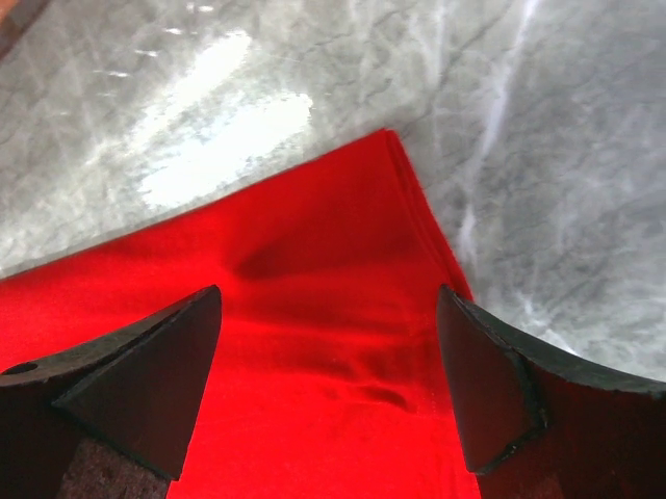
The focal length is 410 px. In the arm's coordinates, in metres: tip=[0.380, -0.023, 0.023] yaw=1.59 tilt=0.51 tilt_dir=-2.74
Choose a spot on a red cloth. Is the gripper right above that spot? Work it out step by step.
Red cloth: at (329, 259)
Going straight down, the gripper lands at: (332, 287)
Error right in the picture ≈ -0.001 m
Error up in the picture ≈ 0.011 m
Picture right, in the arm's axes = (cos(yaw), sin(yaw)) = (cos(1.59), sin(1.59)) = (-0.019, 1.000)
Picture up, in the arm's axes = (-sin(yaw), cos(yaw)) = (-1.000, -0.019)
Move = error right · picture right + error up · picture up = -0.001 · (-0.019, 1.000) + 0.011 · (-1.000, -0.019) = (-0.011, -0.001) m
Target = tip + move = (0.380, -0.023) + (-0.011, -0.001) = (0.369, -0.024) m
Length of the move = √((-0.011)² + (-0.001)²) = 0.011 m
Lined up (within 0.02 m)? 0.011 < 0.02, so yes
